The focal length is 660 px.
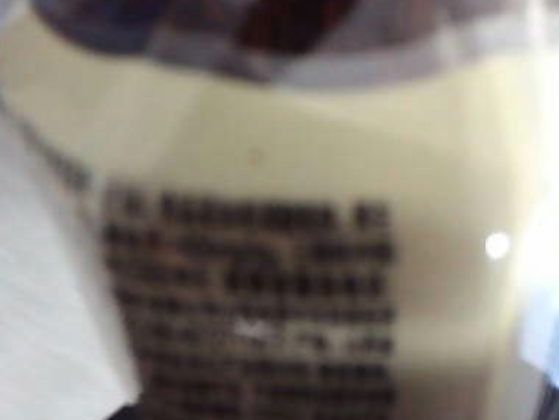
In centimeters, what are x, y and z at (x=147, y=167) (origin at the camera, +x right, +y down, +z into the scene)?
(-3.1, -1.0, 16.3)

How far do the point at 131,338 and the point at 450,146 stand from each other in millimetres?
96

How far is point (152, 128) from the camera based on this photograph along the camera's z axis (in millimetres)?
175

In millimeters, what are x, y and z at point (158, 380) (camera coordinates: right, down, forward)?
(-18, 26, 104)

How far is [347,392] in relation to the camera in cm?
6.1

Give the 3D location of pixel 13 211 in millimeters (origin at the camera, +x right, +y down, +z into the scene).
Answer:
(-85, 0, 227)

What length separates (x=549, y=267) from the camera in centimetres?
27.9

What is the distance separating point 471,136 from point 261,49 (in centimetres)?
6.2

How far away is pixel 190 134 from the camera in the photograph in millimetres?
144

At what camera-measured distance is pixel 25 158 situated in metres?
0.226

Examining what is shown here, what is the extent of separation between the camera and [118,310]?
204 millimetres

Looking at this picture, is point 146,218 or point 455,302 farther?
point 146,218

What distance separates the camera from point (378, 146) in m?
0.144

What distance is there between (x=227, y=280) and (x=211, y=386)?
35mm

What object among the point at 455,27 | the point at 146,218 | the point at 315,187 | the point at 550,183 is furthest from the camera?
the point at 550,183

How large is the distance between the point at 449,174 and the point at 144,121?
0.095m

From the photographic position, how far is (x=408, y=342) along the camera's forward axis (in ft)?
0.197

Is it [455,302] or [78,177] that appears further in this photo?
[78,177]

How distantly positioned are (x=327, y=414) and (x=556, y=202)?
0.235 meters

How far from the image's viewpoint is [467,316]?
77 mm

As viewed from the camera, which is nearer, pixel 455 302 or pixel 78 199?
pixel 455 302

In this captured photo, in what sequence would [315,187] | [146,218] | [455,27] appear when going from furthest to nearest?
1. [455,27]
2. [146,218]
3. [315,187]

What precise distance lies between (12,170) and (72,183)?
36 mm
